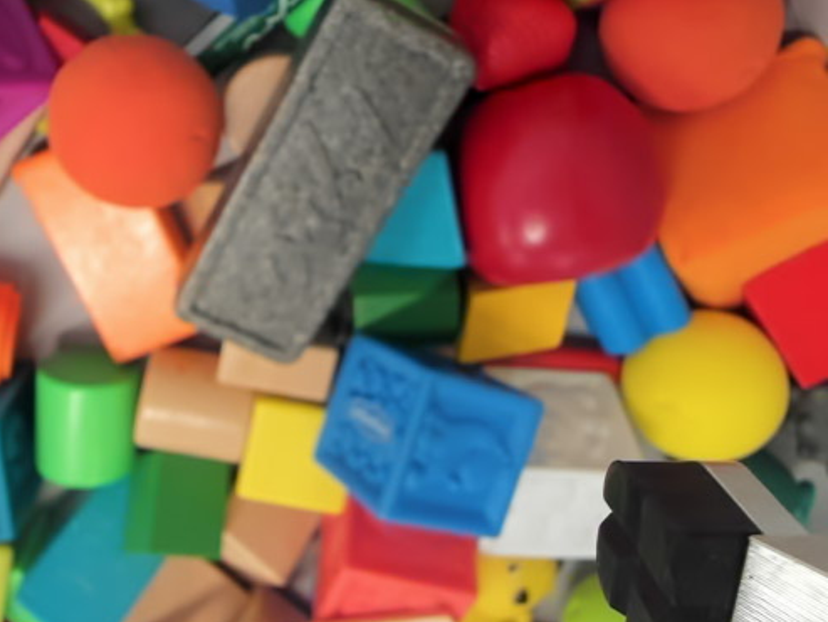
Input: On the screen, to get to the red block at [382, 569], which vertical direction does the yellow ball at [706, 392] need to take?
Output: down
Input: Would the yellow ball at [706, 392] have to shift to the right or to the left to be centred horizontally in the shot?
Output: left
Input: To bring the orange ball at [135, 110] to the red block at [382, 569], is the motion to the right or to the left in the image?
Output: right
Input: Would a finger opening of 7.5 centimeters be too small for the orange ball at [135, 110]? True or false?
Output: False.
